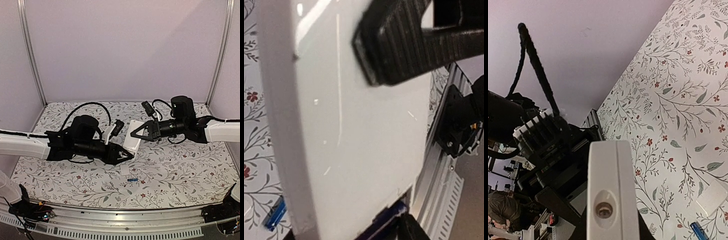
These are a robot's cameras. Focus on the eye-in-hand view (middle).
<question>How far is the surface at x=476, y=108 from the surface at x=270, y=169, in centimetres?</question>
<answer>39.0 cm.</answer>
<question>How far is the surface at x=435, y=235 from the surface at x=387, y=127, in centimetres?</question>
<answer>36.3 cm.</answer>
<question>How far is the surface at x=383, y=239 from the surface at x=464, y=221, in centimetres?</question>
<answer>40.7 cm.</answer>
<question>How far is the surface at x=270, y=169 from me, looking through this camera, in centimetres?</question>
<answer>24.0 cm.</answer>
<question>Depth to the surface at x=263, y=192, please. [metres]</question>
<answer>0.227 m.</answer>
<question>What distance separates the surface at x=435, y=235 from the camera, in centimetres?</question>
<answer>35.1 cm.</answer>
